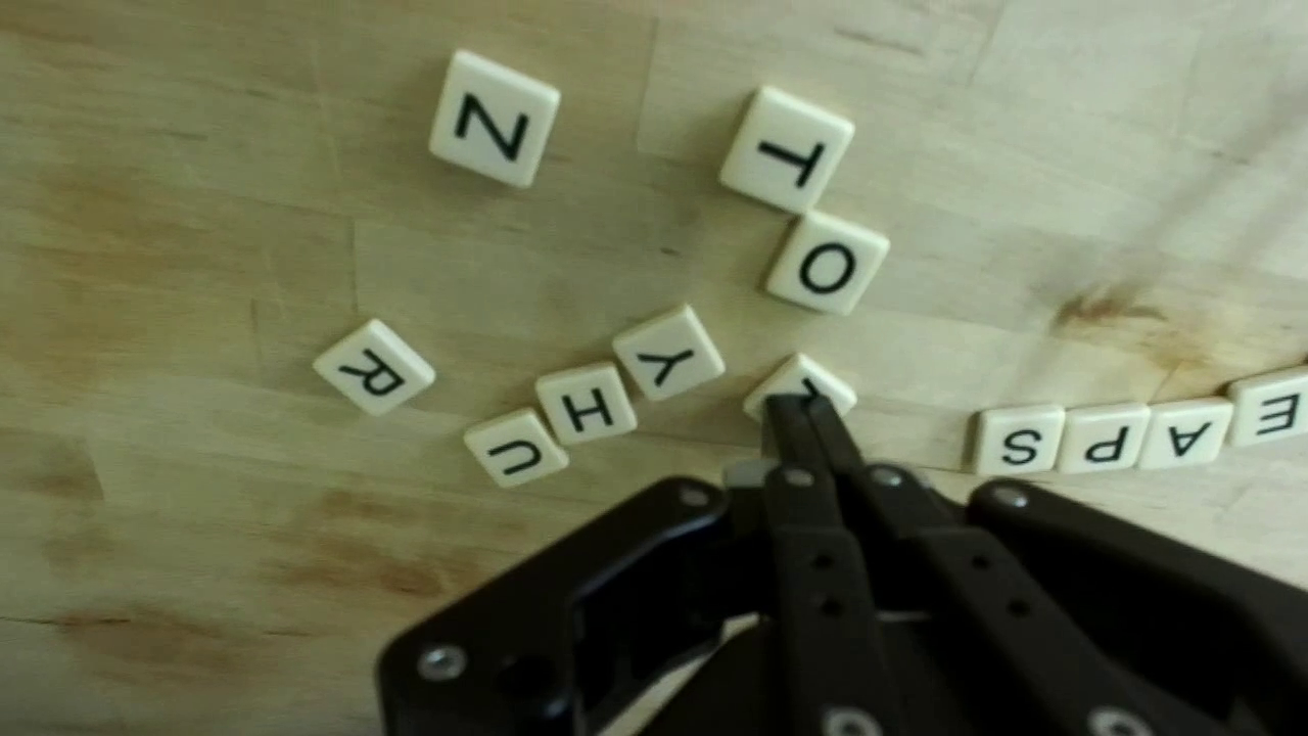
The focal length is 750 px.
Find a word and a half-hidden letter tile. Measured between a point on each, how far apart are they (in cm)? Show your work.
Word: at (1127, 439), depth ≈ 17.7 cm
Half-hidden letter tile: at (799, 374), depth ≈ 16.5 cm
Offset across the image ≈ 8.1 cm
Depth offset = 17.7 - 16.5 = 1.2 cm
Straight-line distance = √(offset across the image² + depth offset²) = √(8.1² + 1.2²) = 8.2 cm
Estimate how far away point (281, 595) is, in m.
0.213
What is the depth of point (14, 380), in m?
0.167
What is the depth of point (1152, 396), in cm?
17.5
